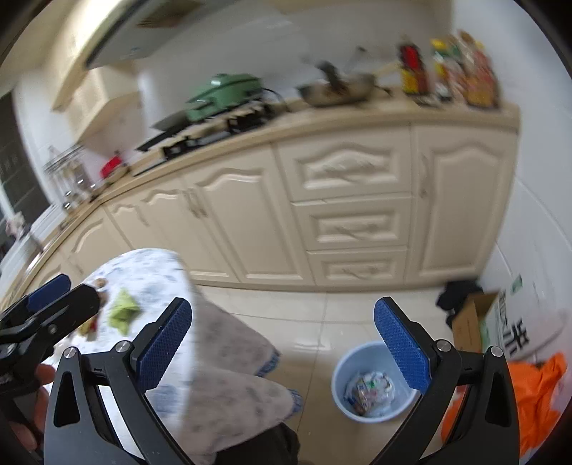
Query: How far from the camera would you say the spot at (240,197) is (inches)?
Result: 30.4
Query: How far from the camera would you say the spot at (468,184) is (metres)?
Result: 0.497
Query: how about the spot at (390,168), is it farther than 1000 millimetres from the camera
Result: No.
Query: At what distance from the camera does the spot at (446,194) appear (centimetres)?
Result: 54.8
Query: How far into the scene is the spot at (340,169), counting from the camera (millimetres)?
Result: 612
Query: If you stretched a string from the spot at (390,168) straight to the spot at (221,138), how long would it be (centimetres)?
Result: 59.0
